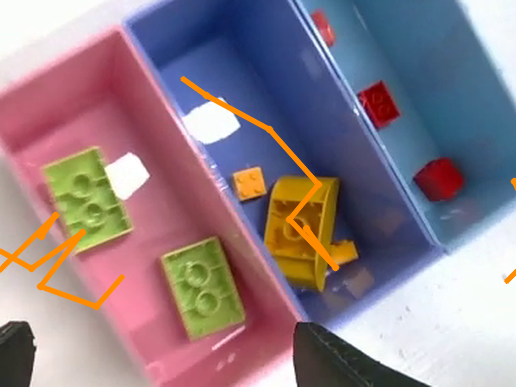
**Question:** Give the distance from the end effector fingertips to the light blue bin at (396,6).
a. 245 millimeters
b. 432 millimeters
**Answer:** a. 245 millimeters

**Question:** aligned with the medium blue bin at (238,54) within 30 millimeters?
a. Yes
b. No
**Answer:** b. No

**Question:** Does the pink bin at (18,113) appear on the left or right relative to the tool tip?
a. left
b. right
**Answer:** a. left

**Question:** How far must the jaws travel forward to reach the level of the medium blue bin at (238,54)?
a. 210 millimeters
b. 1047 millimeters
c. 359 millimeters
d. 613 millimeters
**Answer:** a. 210 millimeters

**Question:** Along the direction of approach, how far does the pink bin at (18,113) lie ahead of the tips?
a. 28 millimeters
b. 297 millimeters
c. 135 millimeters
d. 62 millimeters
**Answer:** c. 135 millimeters

